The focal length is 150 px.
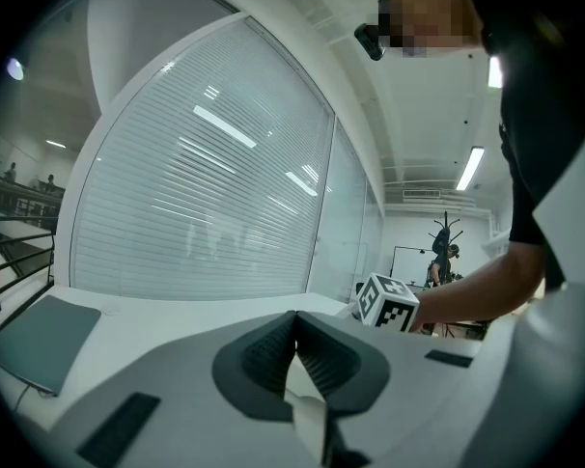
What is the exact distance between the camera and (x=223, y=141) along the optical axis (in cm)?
47.0

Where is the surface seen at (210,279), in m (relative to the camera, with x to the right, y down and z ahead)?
(-0.298, 0.164, 0.476)

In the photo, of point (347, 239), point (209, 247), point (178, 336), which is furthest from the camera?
point (347, 239)

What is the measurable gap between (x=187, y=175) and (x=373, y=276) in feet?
1.869

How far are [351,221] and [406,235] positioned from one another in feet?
9.103

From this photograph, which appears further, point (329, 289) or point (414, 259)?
point (414, 259)

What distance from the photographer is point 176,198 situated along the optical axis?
0.376 m

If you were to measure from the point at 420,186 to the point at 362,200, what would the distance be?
2500 millimetres

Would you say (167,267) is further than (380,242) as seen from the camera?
No

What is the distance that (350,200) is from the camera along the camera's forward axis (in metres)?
1.483

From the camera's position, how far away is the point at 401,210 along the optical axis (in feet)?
10.533

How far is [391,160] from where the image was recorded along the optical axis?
270.1 centimetres

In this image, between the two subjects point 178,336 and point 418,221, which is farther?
point 418,221

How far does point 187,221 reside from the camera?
0.410 m

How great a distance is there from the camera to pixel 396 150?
7.291 ft

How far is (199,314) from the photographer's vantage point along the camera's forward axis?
1.127 ft

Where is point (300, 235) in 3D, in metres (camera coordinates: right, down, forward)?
(0.049, 0.011, 0.856)

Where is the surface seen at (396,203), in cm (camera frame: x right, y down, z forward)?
(273.8, -83.4, 333.4)

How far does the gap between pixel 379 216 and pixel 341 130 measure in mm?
2375

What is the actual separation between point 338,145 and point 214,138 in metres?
1.147

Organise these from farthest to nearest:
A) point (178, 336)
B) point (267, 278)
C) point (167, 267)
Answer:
point (267, 278)
point (167, 267)
point (178, 336)

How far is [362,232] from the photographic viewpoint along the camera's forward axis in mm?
1906

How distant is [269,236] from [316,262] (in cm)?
46.6
